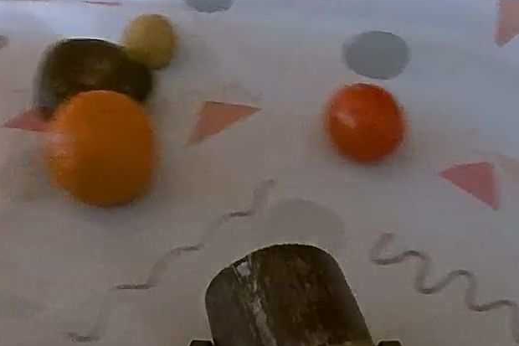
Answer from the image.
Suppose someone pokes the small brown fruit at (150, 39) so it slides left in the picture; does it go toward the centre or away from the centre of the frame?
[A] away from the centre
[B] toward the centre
A
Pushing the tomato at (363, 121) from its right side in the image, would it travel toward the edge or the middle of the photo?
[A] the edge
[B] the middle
B
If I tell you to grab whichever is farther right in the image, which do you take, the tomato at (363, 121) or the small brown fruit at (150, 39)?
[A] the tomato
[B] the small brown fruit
A
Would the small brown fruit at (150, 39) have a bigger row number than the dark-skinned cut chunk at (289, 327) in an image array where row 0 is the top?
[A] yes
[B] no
B
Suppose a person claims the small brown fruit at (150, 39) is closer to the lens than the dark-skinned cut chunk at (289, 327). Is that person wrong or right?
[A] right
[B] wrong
B
